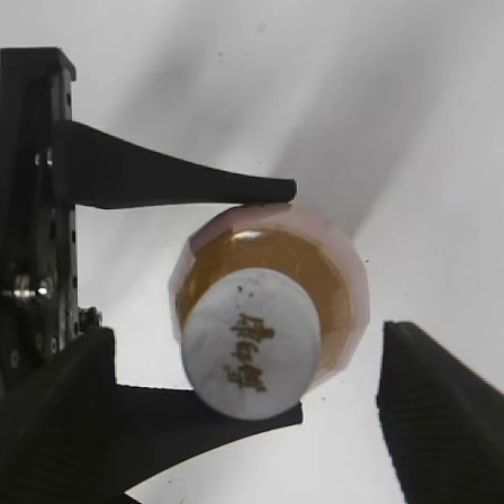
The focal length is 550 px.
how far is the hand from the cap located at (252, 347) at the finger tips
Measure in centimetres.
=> It's 0.8 cm.
